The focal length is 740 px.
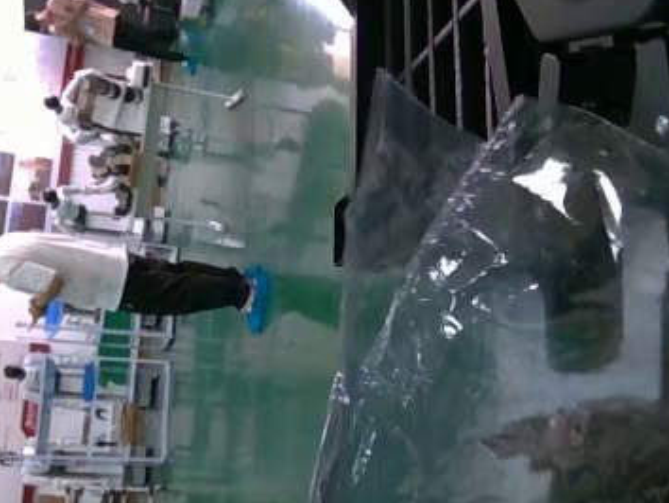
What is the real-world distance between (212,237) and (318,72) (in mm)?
1878

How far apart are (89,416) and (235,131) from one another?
99.25 inches

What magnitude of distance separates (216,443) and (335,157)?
208.8cm

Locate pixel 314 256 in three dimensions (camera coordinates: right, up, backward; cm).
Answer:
(-9.1, -2.5, -332.8)

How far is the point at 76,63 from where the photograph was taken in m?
7.167

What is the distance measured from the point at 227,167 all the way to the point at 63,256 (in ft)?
6.825

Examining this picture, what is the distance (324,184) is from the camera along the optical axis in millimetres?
3361

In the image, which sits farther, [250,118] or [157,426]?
[157,426]

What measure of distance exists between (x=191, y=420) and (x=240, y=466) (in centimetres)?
129.6

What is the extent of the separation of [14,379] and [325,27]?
13.980 ft

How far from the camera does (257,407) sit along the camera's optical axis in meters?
3.771

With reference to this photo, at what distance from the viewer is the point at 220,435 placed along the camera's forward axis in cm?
437.6

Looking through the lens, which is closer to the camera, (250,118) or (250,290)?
(250,290)

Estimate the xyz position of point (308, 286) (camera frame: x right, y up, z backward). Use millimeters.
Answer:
(-117, -161, -3346)

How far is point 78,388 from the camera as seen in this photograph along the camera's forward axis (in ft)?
18.626

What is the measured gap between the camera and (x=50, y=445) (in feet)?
18.142

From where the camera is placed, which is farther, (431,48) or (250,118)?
(250,118)

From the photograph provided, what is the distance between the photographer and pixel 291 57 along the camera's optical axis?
4.090 metres

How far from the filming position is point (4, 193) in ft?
21.998

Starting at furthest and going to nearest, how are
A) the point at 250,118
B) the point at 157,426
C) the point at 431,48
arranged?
the point at 157,426 → the point at 250,118 → the point at 431,48

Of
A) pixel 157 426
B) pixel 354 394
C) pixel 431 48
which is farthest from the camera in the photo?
pixel 157 426

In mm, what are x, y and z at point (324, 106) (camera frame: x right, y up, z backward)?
(-52, 666, -3509)

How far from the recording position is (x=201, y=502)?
15.007 feet
